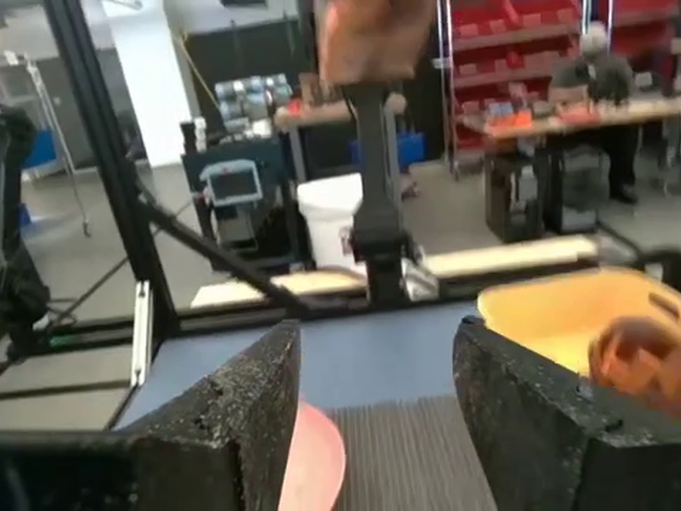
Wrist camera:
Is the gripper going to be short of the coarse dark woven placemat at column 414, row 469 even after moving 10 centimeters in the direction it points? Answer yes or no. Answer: yes
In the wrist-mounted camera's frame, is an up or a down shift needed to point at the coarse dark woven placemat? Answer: down
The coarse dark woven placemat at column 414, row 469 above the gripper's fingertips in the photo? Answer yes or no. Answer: no
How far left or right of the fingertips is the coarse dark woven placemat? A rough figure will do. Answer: right by 7 centimeters
